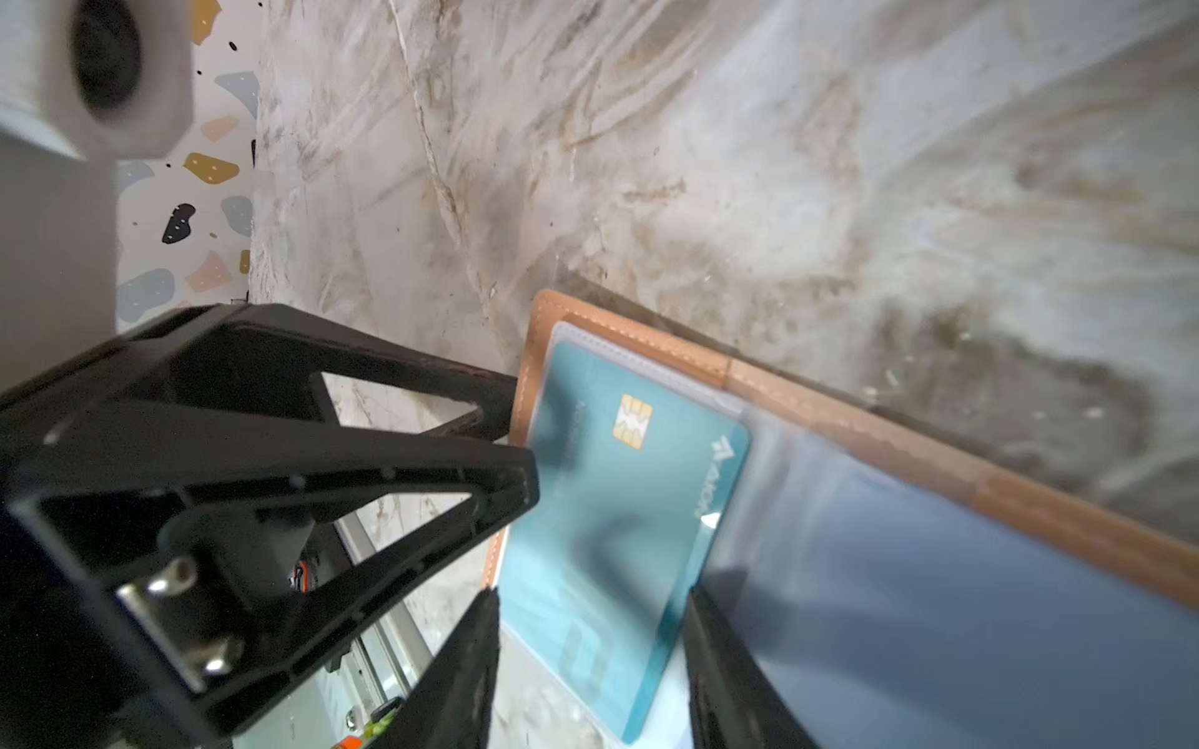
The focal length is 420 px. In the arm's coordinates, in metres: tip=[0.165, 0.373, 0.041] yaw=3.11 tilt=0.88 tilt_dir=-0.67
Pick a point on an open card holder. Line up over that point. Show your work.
Open card holder: at (843, 431)
Where the gripper would land: (624, 590)
Error right in the image ≈ 0.047 m
Error up in the image ≈ 0.039 m
Image right, in the arm's axes = (cos(yaw), sin(yaw)) = (cos(3.11), sin(3.11)) = (-1.000, 0.032)
Image up, in the arm's axes = (-sin(yaw), cos(yaw)) = (-0.032, -1.000)
Move = error right × image right + error up × image up = 0.047 × (-1.000, 0.032) + 0.039 × (-0.032, -1.000) = (-0.048, -0.037) m
Target = tip + move = (0.165, 0.373) + (-0.048, -0.037) = (0.117, 0.336) m
Length of the move = √((-0.048)² + (-0.037)²) = 0.061 m
Lined up before moving (within 0.02 m)? 0.061 ≥ 0.02, so no
